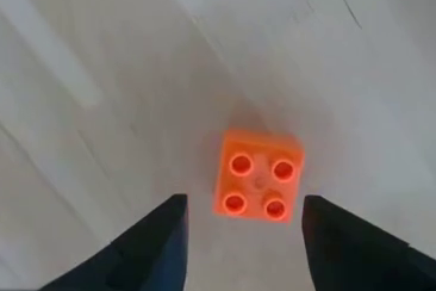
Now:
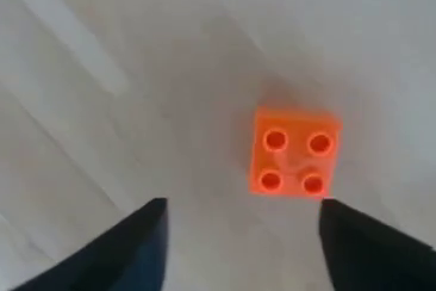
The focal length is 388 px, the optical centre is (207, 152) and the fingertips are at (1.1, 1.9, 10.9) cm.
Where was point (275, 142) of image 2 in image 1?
[241, 166]
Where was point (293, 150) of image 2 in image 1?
[258, 175]
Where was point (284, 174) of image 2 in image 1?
[247, 198]
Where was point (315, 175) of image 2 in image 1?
[277, 200]
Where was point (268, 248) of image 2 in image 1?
[230, 269]
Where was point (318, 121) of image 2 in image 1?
[283, 147]
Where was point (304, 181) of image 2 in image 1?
[267, 205]
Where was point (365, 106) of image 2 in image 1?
[328, 135]
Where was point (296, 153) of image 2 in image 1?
[260, 177]
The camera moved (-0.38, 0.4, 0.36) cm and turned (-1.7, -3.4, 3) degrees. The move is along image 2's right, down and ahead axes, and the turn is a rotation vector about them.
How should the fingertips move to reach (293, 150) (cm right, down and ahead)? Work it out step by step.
Same point in image 1: (258, 175)
Lens distortion: small
Corrected for the turn = (258, 175) rotated by (1.7, 3.4, -3) degrees = (282, 160)
Shift in x = 282 - 293 = -11 px
Pixels from centre = 282 - 207 = 75 px
Depth = (focal length * move right - pixels from centre * move ahead) / shift = (388 * (-0.38) - 75 * 0.36) / (-11) = (-147.44 - 27) / (-11) = -174.44 / (-11) = 15.9 cm
Right of the camera = (x - centre x) * depth / focal length = (293 - 207) * 15.9 / 388 = 3.5 cm
Down from the camera = (y - centre y) * depth / focal length = (150 - 152) * 15.9 / 388 = -0.1 cm
From the fingertips = (right, down, depth) - fingertips = (3.5, -0.1, 15.9) - (1.1, 1.9, 10.9) = (2.4, -2.0, 5.0) cm
If I closed now, would that point be between the fingertips? no
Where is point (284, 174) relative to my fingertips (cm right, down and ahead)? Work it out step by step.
Same point in image 1: (247, 198)
Lens distortion: small, but the shift is too small to rely on once the turn is undone
Depth: about 15.5 cm
Right of the camera = (x - centre x) * depth / focal length = (284 - 207) * 15.5 / 388 = 3.1 cm
Down from the camera = (y - centre y) * depth / focal length = (174 - 152) * 15.5 / 388 = 0.9 cm
From the fingertips = (right, down, depth) - fingertips = (3.1, 0.9, 15.5) - (1.1, 1.9, 10.9) = (2.0, -1.0, 4.6) cm
If I closed now, would that point be between the fingertips? no
